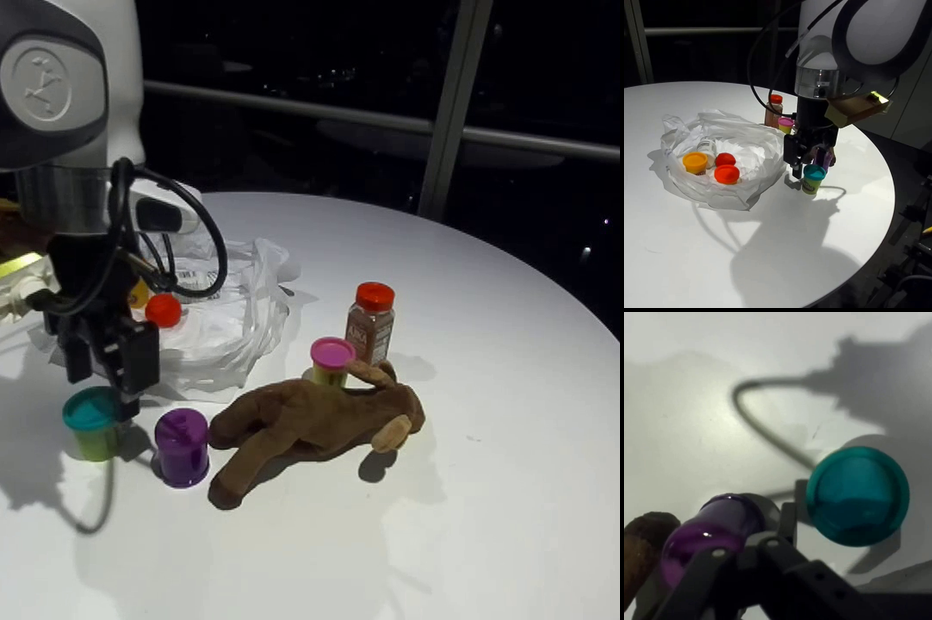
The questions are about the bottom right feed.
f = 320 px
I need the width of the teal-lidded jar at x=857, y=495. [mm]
That'd be about 52mm.

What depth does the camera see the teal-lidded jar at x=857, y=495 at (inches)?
6.4in from the camera.

